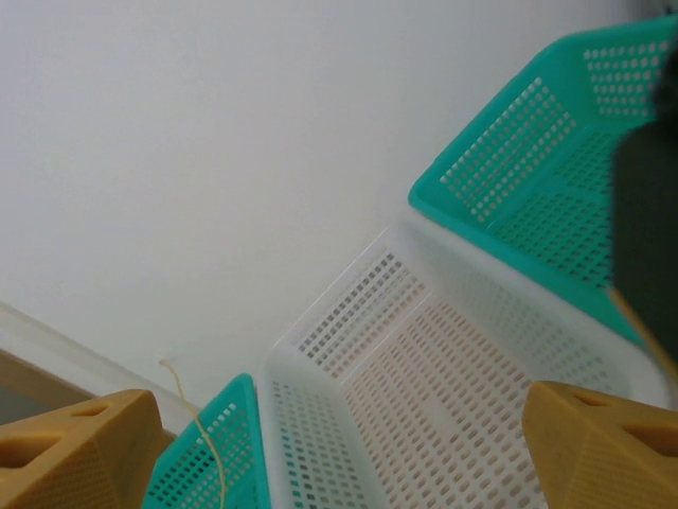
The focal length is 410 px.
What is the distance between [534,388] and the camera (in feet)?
0.294

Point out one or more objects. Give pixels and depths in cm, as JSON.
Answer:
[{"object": "white basket", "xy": [318, 339], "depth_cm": 51.1}]

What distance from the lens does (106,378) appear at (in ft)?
2.040

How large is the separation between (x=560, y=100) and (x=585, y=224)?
17.2cm

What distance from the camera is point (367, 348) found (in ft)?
1.695

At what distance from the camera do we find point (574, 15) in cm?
59.2

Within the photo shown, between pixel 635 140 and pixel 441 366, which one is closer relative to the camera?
pixel 635 140

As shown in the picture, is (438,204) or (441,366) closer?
(441,366)

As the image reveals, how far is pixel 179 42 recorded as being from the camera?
48.3 cm

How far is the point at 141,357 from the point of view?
0.626 metres

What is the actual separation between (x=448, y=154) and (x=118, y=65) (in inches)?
15.78

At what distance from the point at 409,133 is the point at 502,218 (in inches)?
7.32

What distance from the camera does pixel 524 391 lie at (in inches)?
13.68

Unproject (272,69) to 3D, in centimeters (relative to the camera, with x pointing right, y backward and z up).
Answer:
(-7.8, -51.9, 23.0)

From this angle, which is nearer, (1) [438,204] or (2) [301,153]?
(1) [438,204]

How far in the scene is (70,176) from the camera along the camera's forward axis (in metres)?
0.507

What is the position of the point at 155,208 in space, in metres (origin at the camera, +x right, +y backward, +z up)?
(-0.239, -0.548, 0.058)

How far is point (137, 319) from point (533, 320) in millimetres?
532
